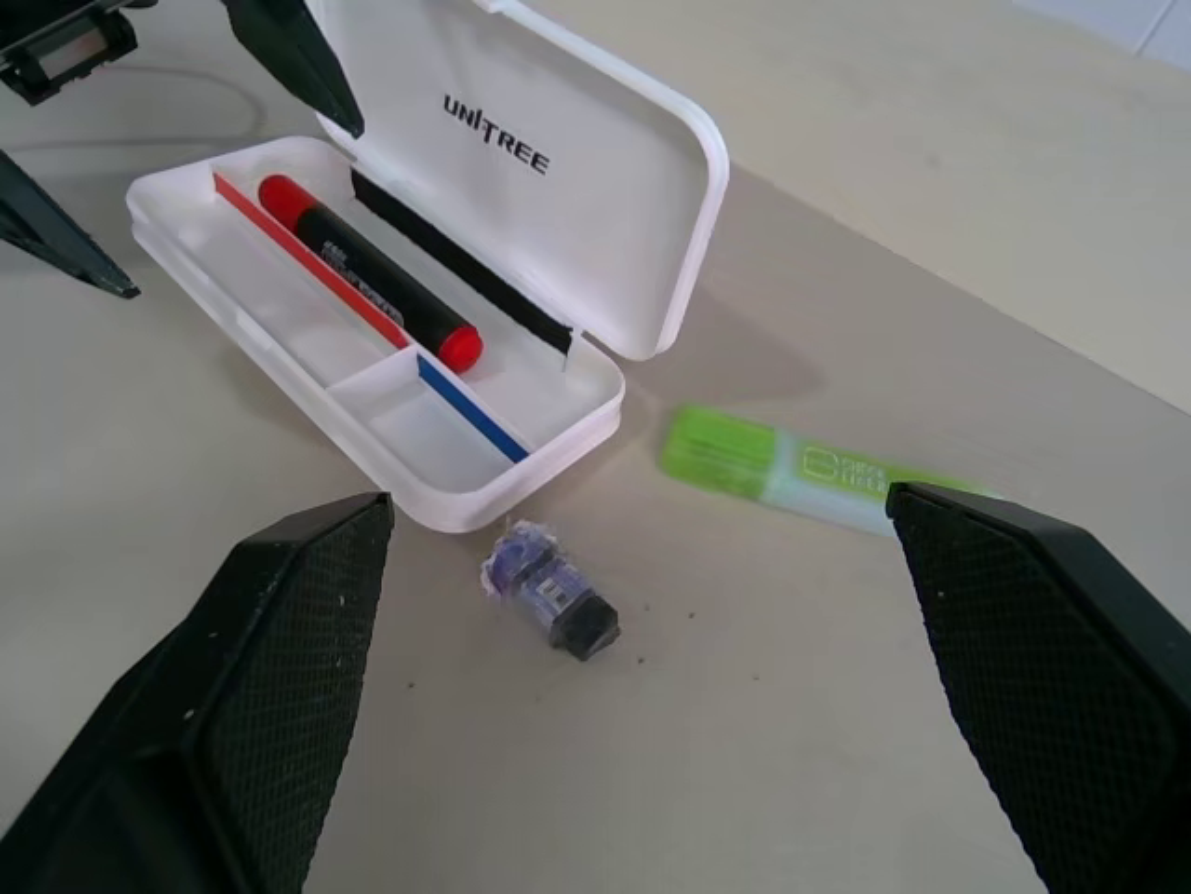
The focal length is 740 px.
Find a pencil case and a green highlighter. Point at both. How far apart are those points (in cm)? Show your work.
Pencil case: pixel (468, 243), depth ≈ 25.9 cm
Green highlighter: pixel (810, 468), depth ≈ 22.3 cm
Gap in the image plane ≈ 13.5 cm
Depth gap = 25.9 - 22.3 = 3.6 cm
Total distance = sqrt(gap in the image plane^2 + depth gap^2) = sqrt(13.5^2 + 3.6^2) = 14.0 cm
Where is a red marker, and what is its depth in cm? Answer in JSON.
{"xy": [365, 272], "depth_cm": 24.5}
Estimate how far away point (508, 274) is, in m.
0.252
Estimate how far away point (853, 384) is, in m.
0.266
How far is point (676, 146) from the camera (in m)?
0.172
